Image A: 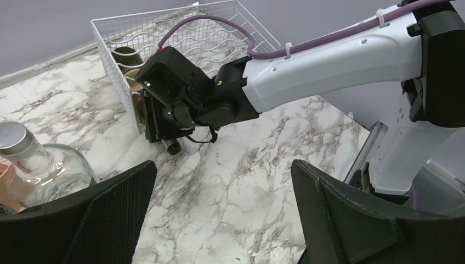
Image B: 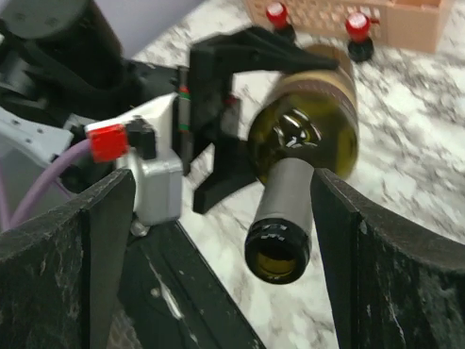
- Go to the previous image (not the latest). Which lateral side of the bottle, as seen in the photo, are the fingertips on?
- Right
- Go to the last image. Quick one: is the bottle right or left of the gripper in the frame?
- Right
